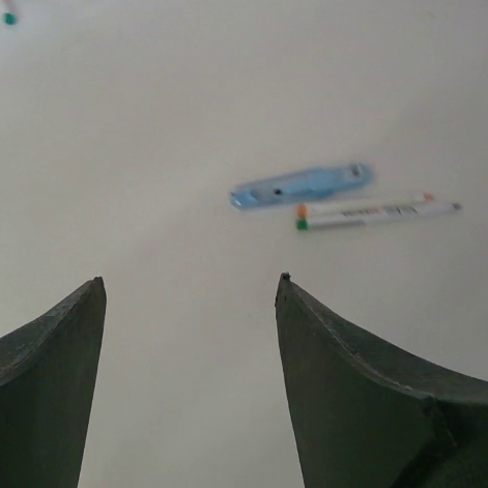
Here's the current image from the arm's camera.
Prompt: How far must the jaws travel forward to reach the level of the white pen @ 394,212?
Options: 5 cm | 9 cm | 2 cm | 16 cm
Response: 16 cm

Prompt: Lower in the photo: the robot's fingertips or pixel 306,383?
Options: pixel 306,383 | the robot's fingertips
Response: pixel 306,383

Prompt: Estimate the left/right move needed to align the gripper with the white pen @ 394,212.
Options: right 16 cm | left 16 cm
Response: right 16 cm

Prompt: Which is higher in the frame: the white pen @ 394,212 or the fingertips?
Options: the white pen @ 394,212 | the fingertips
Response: the white pen @ 394,212

